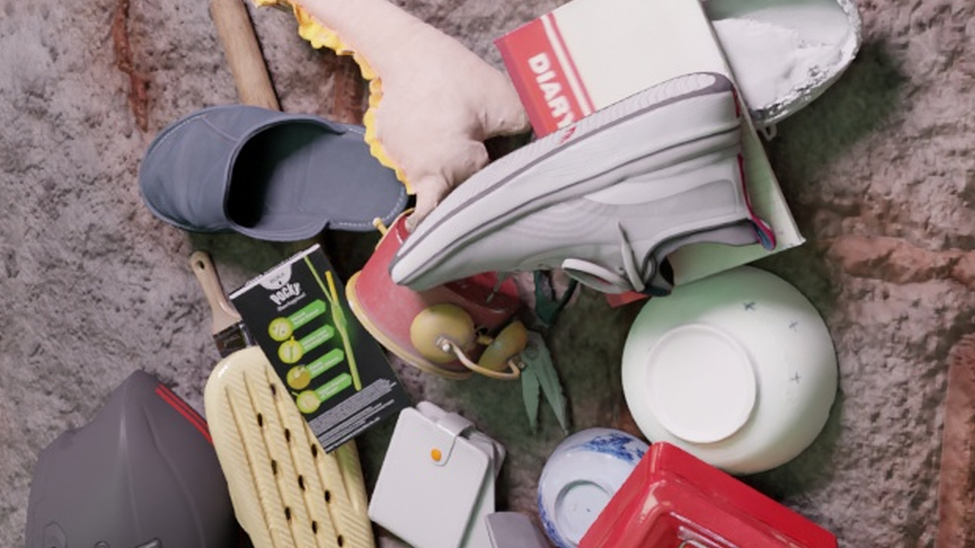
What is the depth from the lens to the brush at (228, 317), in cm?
125.9
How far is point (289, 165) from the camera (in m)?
1.100
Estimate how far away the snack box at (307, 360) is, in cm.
113.7
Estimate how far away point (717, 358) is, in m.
0.972
